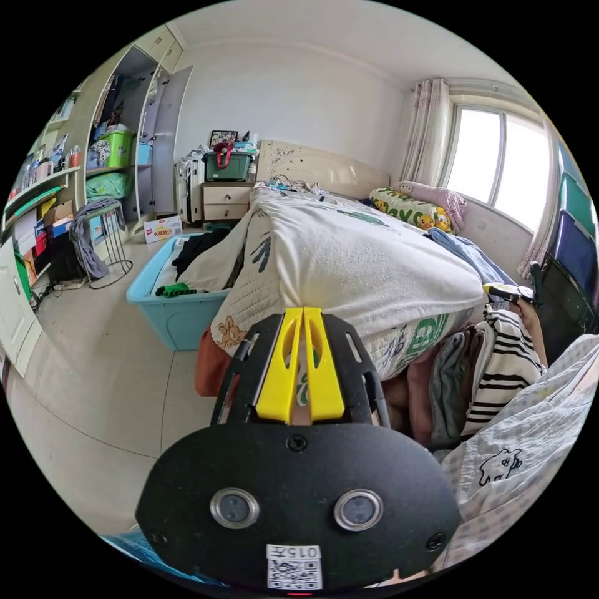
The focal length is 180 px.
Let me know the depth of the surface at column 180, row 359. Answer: 0.73 m.
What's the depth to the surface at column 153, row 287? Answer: 0.67 m.
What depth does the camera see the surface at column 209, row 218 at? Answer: 2.22 m.
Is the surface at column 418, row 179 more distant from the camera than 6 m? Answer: No.
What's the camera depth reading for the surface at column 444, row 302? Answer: 0.35 m.
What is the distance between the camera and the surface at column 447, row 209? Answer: 1.71 m.
